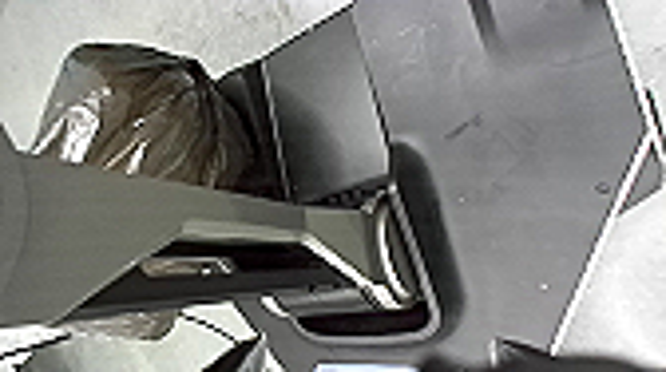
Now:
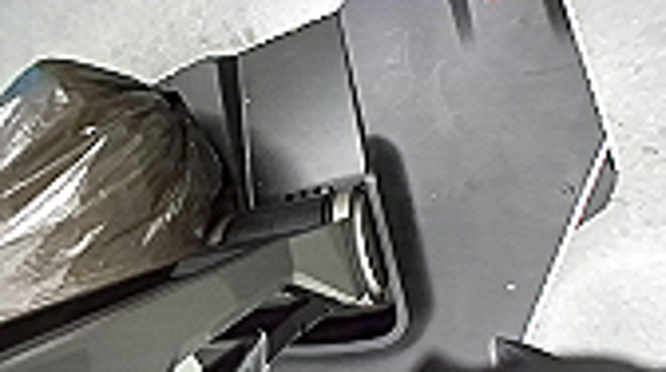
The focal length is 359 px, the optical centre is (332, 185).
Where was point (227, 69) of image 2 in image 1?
[253, 76]
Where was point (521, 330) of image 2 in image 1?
[556, 325]
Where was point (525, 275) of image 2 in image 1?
[558, 274]
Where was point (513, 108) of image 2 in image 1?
[542, 105]
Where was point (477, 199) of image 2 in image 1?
[506, 202]
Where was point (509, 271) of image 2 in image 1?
[542, 272]
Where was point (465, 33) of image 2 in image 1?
[486, 24]
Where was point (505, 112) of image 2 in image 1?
[533, 109]
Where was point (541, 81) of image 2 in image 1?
[573, 72]
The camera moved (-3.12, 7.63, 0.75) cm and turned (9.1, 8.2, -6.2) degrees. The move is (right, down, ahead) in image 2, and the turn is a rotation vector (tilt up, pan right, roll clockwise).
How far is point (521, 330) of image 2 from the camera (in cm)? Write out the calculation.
In image 1: (556, 325)
Lens distortion: small
Without the rotation = (556, 325) rotated by (-9.1, -8.2, 6.2) degrees = (486, 404)
Disparity in y = 404 - 330 = 74 px
Pixels from centre = 404 - 185 = 219 px
Depth = (focal length · move down - pixels from centre · move ahead) / disparity = (359 · 7.63 - 219 · 0.75) / 74 = (2739.17 - 164.25) / 74 = 2574.92 / 74 = 34.8 cm
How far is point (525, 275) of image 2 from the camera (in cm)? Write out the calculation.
In image 1: (558, 274)
Lens distortion: small
Without the rotation = (558, 274) rotated by (-9.1, -8.2, 6.2) degrees = (489, 350)
Disparity in y = 350 - 275 = 75 px
Pixels from centre = 350 - 185 = 165 px
Depth = (focal length · move down - pixels from centre · move ahead) / disparity = (359 · 7.63 - 165 · 0.75) / 75 = (2739.17 - 123.75) / 75 = 2615.42 / 75 = 34.9 cm
